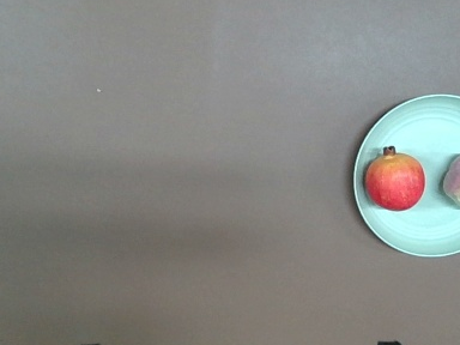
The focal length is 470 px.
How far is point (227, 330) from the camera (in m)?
0.70
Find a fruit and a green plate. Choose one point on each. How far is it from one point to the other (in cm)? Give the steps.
Fruit: at (394, 180), depth ≈ 58.4 cm
Green plate: at (431, 127), depth ≈ 63.6 cm
Gap across the image ≈ 9.8 cm
Depth gap = 63.6 - 58.4 = 5.2 cm
Total distance = sqrt(gap across the image^2 + depth gap^2) = sqrt(9.8^2 + 5.2^2) = 11.1 cm
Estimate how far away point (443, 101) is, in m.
0.62
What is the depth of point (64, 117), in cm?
65.1
